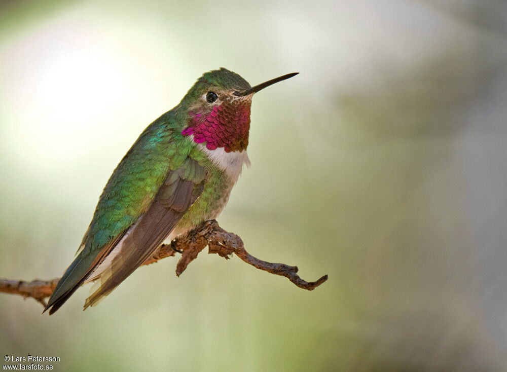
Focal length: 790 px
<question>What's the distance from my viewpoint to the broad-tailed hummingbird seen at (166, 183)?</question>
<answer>Roughly 8 inches from the viewpoint.</answer>
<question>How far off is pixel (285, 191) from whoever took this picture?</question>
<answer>Approximately 11 inches.</answer>
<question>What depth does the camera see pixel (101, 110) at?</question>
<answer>It's roughly 10 inches from the lens.</answer>
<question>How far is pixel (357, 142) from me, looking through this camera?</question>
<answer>11 inches.</answer>
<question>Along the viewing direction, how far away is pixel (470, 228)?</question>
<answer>The camera is 11 inches from pixel (470, 228).</answer>
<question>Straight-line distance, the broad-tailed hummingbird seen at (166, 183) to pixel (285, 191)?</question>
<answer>They're about 3 inches apart.</answer>
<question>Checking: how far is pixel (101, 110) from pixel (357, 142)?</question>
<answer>Best guess: 4 inches.</answer>
